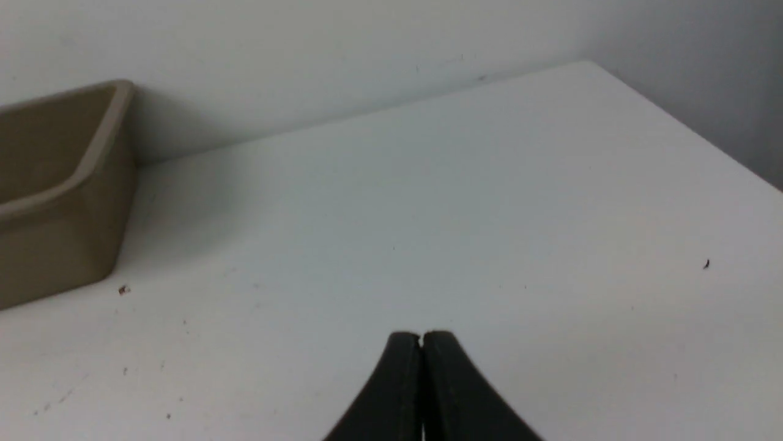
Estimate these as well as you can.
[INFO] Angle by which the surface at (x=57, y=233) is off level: 70 degrees
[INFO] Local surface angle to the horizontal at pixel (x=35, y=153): 85 degrees
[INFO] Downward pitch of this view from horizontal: 35 degrees
